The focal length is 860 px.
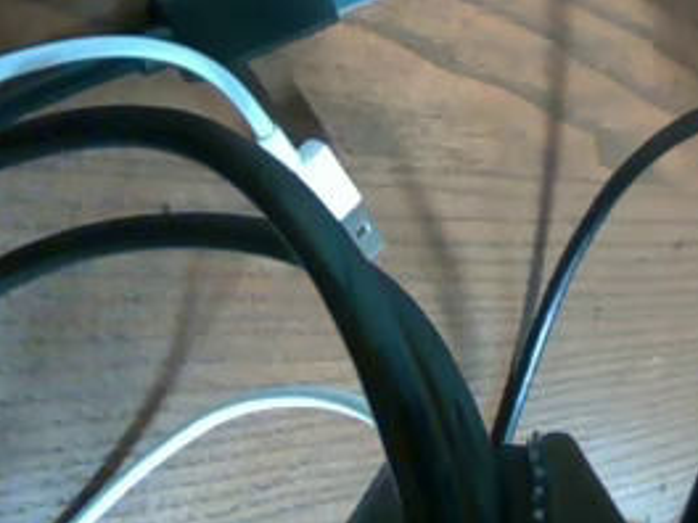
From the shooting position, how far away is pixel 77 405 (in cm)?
15.1

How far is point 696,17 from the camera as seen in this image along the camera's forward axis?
0.727ft

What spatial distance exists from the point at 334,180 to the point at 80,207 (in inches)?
1.77

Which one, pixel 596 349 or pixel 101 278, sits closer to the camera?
pixel 101 278

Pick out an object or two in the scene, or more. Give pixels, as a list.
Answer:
- white cord (43, 51)

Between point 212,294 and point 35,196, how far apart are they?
0.035 metres

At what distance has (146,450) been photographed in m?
0.161

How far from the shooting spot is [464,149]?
0.185 meters

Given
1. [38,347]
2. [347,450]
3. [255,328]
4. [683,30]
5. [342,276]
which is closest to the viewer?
[342,276]

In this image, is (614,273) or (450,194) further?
(614,273)

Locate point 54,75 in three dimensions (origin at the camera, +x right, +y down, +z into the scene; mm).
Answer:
(-42, -27, 131)

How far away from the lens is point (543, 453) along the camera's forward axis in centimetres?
8.7

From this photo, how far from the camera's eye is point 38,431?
0.488ft

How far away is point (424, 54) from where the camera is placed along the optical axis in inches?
6.76

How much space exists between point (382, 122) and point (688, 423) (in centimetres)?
16.7

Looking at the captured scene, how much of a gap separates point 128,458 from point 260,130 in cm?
6.1

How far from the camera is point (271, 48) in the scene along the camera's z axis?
0.148 m

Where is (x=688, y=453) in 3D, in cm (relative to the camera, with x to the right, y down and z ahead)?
(11.2, 6.4, 27.7)
